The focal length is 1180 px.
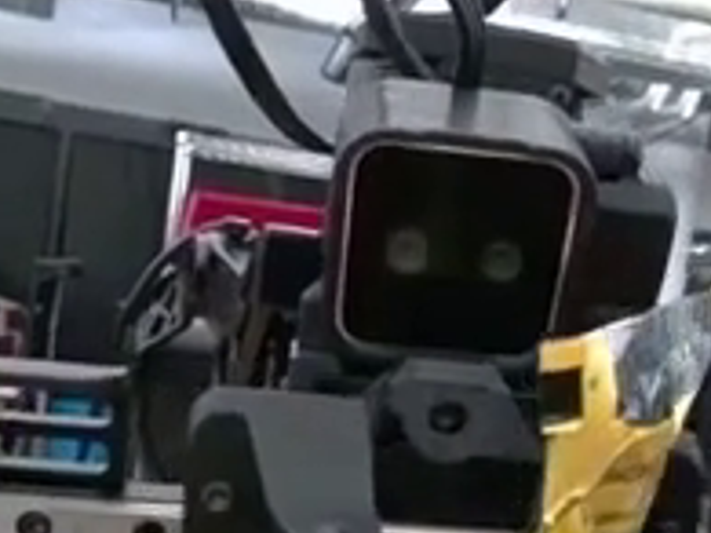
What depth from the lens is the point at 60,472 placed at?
217mm

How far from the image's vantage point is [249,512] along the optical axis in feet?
0.632

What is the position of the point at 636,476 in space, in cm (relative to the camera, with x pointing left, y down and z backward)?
(-2.5, 1.9, -10.1)

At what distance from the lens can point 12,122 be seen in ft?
16.049

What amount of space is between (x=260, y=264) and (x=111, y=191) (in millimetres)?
4637

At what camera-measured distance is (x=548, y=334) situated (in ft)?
0.775

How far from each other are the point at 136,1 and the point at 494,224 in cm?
510.5

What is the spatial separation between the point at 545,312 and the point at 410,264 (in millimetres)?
29

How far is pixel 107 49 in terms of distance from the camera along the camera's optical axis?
199.22 inches

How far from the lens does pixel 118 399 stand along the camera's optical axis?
0.705 ft

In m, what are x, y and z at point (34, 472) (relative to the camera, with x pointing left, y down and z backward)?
(0.057, 0.038, -0.216)

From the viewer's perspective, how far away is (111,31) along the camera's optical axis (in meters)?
5.077

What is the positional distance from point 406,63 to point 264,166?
4.736m

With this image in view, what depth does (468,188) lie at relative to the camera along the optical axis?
0.224m

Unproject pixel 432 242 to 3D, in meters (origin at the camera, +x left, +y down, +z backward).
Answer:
(-0.015, -0.004, -0.230)

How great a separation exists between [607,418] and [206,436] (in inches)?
4.19

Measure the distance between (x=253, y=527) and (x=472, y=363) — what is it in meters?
0.066

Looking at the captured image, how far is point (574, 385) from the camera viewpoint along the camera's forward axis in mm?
107
